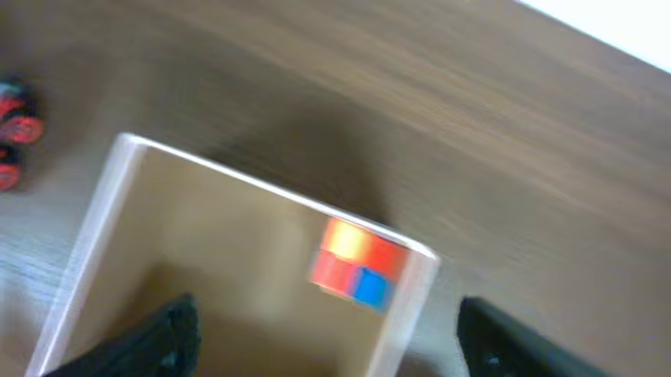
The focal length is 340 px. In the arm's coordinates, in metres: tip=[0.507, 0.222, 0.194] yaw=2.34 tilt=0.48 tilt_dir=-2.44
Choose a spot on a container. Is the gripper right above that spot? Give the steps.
Container: pixel (194, 229)
Where the gripper would land: (326, 245)
Error right in the image ≈ -0.113 m
Error up in the image ≈ 0.007 m
Image right, in the arm's axes = (cos(yaw), sin(yaw)) = (cos(2.34), sin(2.34)) = (-0.696, 0.718)
Image up, in the arm's axes = (-sin(yaw), cos(yaw)) = (-0.718, -0.696)
Move = error right × image right + error up × image up = -0.113 × (-0.696, 0.718) + 0.007 × (-0.718, -0.696) = (0.074, -0.086) m
Target = tip + move = (0.507, 0.222) + (0.074, -0.086) = (0.581, 0.136) m
Length of the move = √(0.074² + (-0.086)²) = 0.113 m
Lined up (within 0.02 m)? 0.113 ≥ 0.02, so no
